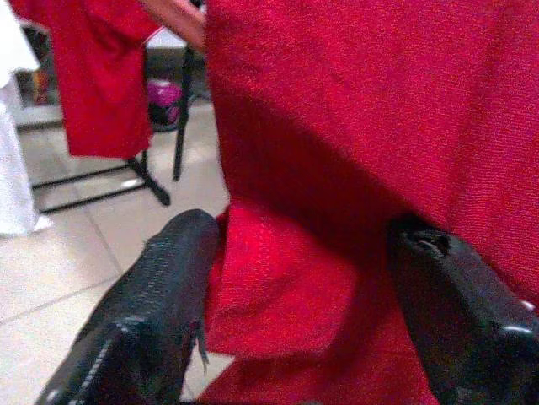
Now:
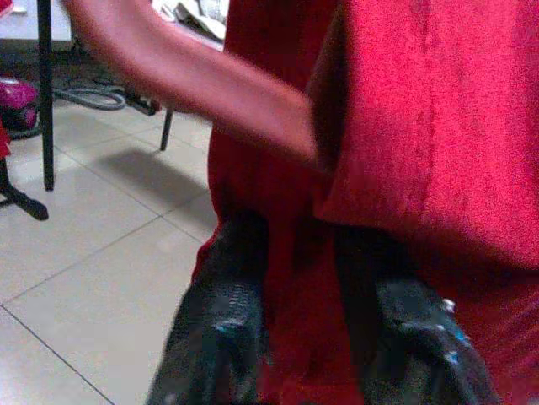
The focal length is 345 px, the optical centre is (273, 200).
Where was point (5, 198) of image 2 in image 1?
[143, 182]
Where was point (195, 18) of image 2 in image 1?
hidden
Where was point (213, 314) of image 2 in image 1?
on the gripper
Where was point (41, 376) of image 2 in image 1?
hidden
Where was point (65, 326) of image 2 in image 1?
hidden
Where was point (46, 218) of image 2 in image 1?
[169, 204]
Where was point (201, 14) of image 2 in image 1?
hidden
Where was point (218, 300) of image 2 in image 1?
on the gripper
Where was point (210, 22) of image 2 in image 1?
hidden
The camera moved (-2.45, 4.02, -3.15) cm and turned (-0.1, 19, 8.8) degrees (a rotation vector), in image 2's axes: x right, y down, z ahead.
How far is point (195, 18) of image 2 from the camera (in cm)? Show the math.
In image 1: hidden, so can't triangulate
Depth by eye ≈ 74.9 cm
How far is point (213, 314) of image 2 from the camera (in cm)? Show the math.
In image 1: it moves with the camera, so can't triangulate
Depth by eye ≈ 5.8 cm
